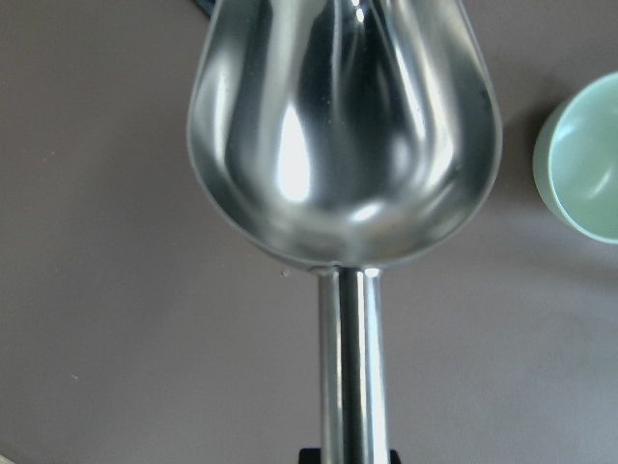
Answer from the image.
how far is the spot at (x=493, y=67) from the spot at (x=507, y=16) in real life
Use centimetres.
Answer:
4.2 cm.
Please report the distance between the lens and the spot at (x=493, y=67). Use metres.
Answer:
0.373 m.
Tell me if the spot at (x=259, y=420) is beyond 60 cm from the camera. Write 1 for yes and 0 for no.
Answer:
0
